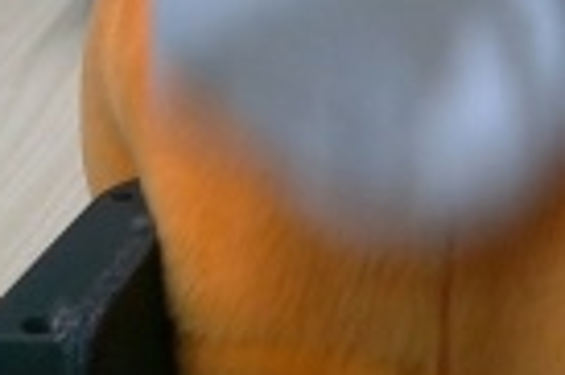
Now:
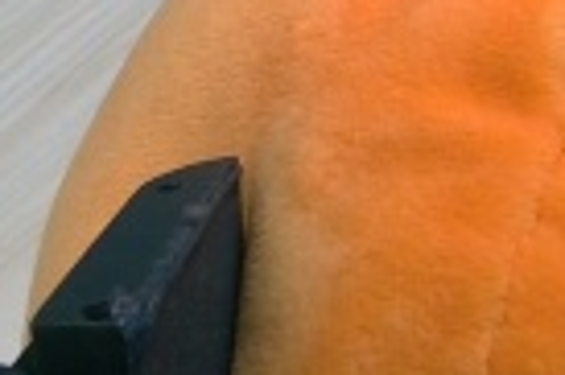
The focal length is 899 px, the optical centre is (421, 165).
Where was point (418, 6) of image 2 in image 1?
hidden
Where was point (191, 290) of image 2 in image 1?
on the gripper
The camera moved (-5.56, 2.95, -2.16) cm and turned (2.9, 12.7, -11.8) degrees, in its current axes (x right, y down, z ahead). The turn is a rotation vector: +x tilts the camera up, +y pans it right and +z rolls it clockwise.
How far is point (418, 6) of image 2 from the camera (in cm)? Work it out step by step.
Same point in image 1: hidden, so can't triangulate
Estimated depth ≈ 8.8 cm
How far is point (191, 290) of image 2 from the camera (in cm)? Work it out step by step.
Same point in image 1: it moves with the camera, so can't triangulate
Estimated depth ≈ 7.4 cm
